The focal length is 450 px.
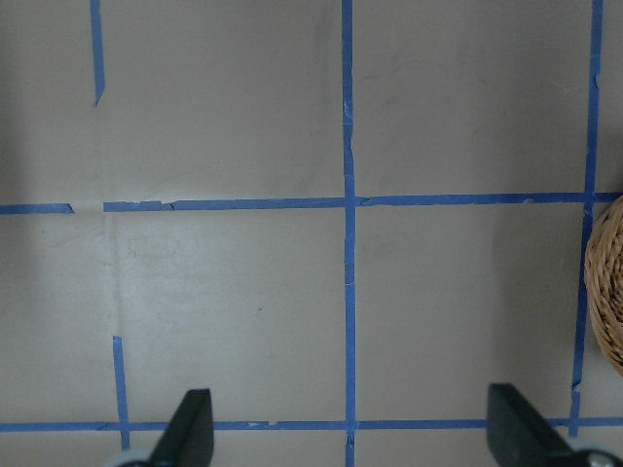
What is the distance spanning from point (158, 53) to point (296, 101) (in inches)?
5.59

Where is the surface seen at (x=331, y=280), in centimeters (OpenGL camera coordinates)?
(1.8, -4.9, -46.6)

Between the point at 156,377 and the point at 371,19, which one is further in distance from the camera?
the point at 156,377

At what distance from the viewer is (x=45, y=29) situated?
439 millimetres

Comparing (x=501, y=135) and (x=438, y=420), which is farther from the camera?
(x=438, y=420)

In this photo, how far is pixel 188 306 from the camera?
0.472 meters

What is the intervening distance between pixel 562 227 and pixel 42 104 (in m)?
0.533

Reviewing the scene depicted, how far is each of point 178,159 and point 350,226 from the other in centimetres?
18.5

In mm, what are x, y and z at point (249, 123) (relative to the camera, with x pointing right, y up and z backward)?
(-63, 109, -446)

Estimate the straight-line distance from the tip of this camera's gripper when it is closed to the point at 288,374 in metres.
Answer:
0.335

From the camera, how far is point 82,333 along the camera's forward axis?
0.479 meters

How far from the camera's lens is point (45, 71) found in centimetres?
44.4

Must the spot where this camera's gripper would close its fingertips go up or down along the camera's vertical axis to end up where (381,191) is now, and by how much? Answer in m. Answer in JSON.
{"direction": "up", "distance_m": 0.100}

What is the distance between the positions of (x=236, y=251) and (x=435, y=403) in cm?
26.5

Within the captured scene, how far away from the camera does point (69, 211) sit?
462mm

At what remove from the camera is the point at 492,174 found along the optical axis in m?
0.449

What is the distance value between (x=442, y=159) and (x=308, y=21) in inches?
7.30

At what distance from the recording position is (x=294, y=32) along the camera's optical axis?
1.424ft

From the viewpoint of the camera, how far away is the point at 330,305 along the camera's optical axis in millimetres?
469

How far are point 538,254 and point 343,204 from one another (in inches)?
8.05

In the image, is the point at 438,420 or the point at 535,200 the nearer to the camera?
the point at 535,200

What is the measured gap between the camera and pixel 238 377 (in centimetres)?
48.1

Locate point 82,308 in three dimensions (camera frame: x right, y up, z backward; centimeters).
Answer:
(-24.3, -7.9, -47.5)

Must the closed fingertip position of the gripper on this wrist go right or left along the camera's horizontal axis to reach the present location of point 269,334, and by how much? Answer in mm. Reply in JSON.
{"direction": "left", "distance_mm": 58}

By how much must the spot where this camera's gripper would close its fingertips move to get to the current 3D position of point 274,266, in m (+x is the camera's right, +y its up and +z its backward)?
(-0.052, 0.024, -0.305)
